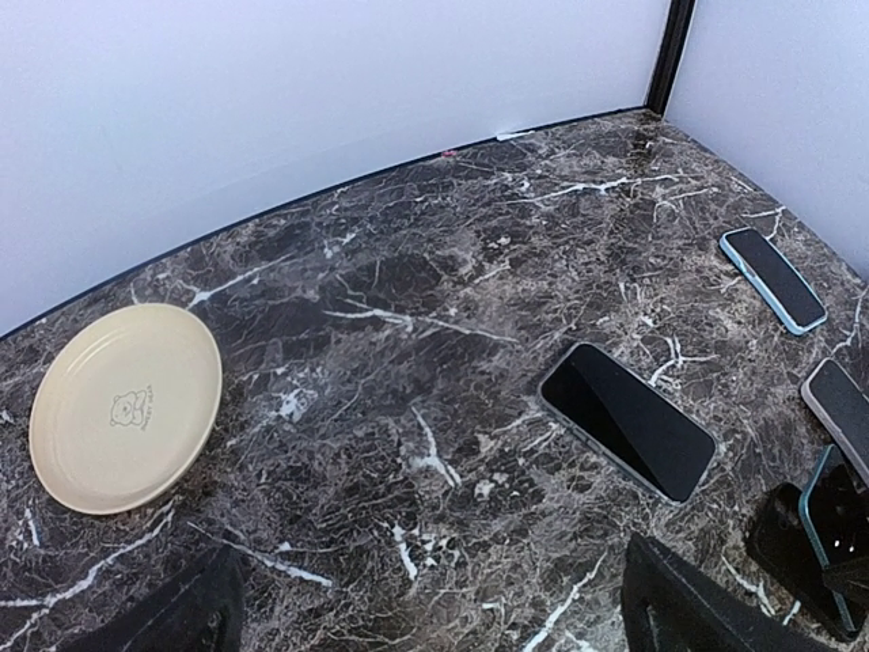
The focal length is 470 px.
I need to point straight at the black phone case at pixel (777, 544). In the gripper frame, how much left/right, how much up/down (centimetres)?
27.0 cm to the right, then 17.1 cm down
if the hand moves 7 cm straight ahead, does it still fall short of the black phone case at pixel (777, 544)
yes
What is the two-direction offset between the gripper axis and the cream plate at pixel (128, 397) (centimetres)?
26.1 cm to the left, then 10.9 cm down
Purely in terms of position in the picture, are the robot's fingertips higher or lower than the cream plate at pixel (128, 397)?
lower
